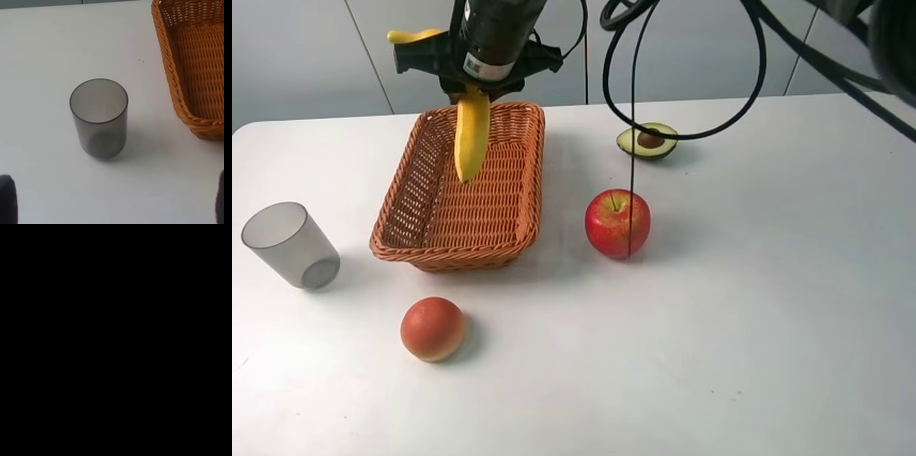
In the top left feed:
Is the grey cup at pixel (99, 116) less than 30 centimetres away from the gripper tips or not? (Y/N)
Y
